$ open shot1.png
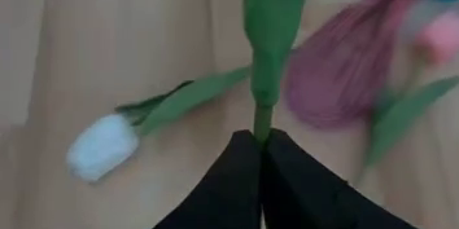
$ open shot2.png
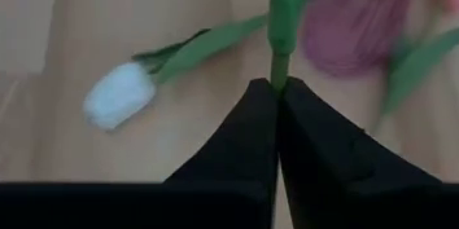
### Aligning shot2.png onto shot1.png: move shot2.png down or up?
down

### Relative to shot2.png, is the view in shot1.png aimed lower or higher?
higher

